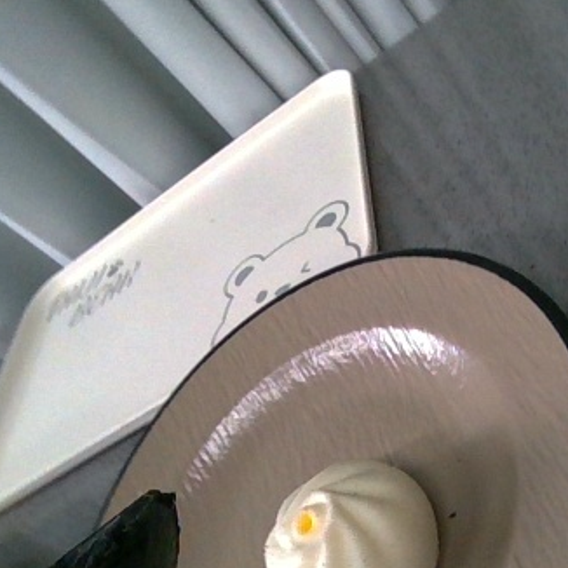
If the gripper moves 68 millimetres in the direction it points, is it still short of the grey-brown plate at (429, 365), or not? Answer yes or no.
Answer:
Yes
